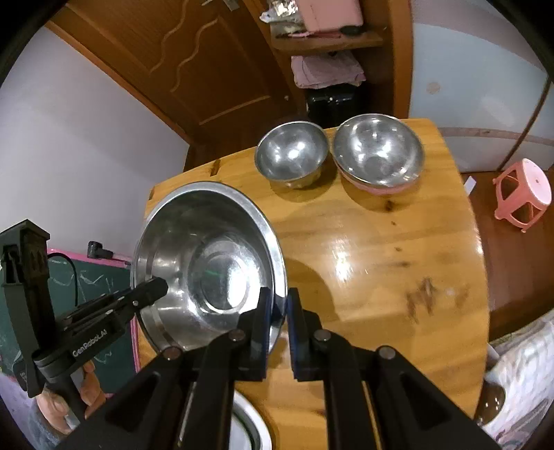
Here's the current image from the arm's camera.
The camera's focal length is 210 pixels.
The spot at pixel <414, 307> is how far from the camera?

221 millimeters

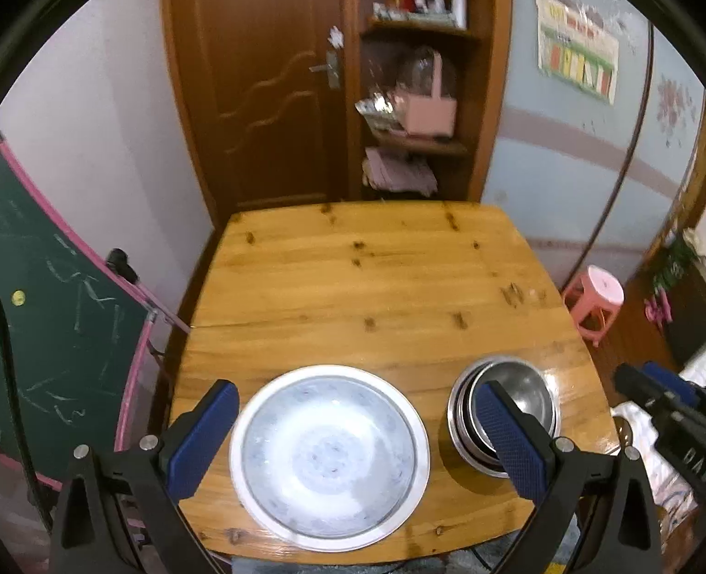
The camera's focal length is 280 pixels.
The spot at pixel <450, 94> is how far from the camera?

763 millimeters

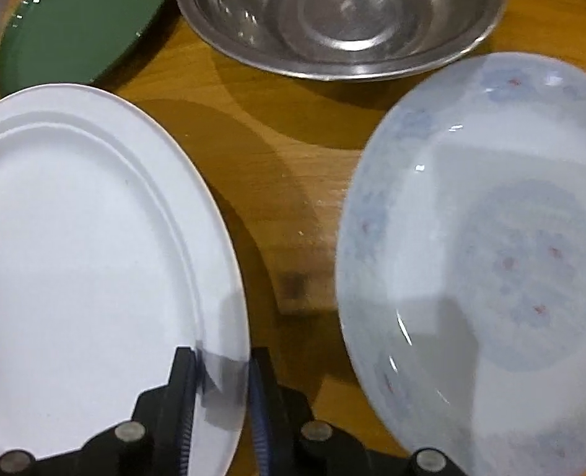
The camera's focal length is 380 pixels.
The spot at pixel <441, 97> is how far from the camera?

139 millimeters

